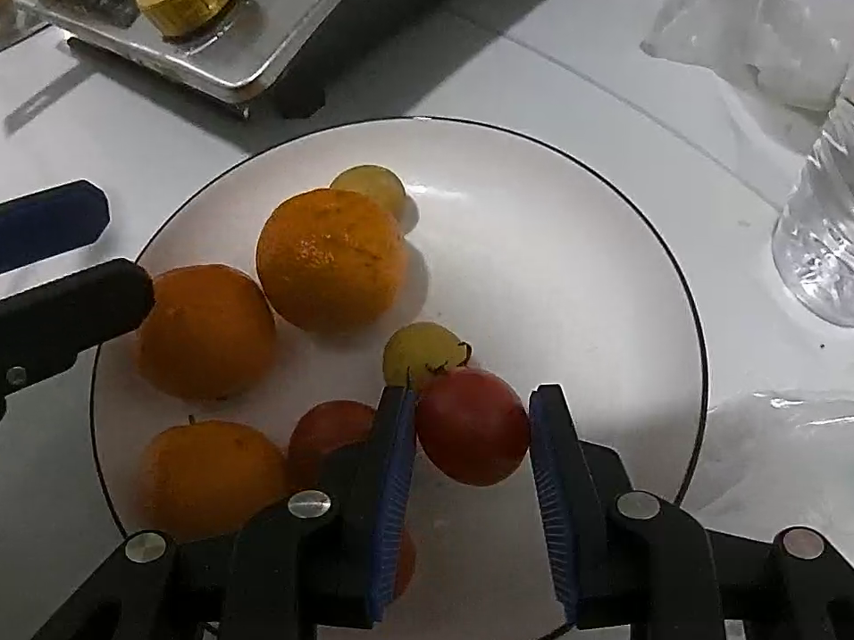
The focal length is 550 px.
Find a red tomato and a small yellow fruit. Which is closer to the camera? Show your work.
Red tomato: at (470, 419), depth ~ 11.5 cm
Small yellow fruit: at (390, 186), depth ~ 18.1 cm
Depths: 11.5 < 18.1
Answer: red tomato
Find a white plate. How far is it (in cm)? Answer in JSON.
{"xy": [530, 254], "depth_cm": 18.1}
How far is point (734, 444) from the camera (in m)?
0.15
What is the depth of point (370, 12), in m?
0.22
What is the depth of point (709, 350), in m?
0.17
